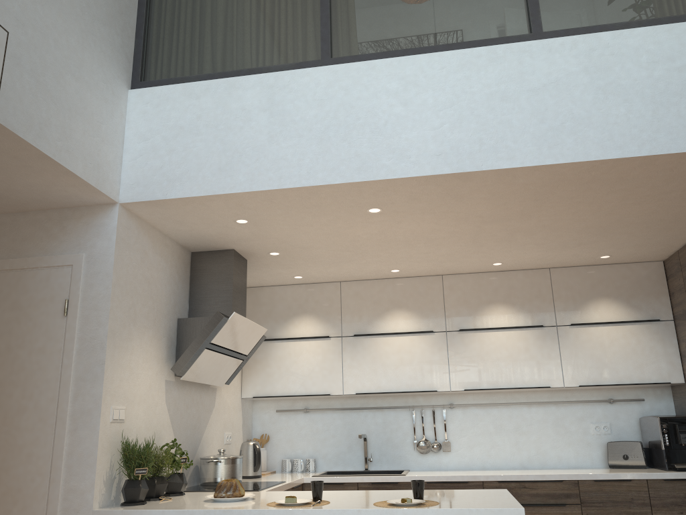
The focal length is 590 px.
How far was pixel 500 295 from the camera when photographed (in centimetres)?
482

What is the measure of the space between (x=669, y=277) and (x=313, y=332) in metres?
2.84

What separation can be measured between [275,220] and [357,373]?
1813mm

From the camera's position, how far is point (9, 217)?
3336 millimetres

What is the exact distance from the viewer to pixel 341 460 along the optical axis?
4991mm

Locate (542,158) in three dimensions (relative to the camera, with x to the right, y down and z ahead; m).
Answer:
(0.97, -0.48, 2.91)

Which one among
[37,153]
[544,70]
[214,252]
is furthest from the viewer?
[214,252]

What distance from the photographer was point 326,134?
10.3 feet

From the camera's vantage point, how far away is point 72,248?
127 inches

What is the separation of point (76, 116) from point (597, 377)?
13.0 ft

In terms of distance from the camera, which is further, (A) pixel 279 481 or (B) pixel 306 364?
(B) pixel 306 364

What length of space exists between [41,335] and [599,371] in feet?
12.6

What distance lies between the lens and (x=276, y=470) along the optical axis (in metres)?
5.06

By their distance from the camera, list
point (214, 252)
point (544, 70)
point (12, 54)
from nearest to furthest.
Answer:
point (12, 54)
point (544, 70)
point (214, 252)

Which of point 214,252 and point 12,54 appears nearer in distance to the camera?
point 12,54

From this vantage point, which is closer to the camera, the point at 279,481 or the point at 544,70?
the point at 544,70

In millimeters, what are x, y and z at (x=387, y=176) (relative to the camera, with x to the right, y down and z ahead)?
(226, -410, 3017)

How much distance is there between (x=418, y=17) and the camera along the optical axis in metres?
3.29

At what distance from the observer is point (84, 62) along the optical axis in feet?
9.87

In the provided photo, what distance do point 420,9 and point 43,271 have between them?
251 cm

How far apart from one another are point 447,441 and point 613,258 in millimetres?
1963

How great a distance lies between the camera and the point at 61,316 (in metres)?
3.11

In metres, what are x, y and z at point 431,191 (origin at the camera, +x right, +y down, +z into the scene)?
(0.47, -0.35, 3.19)
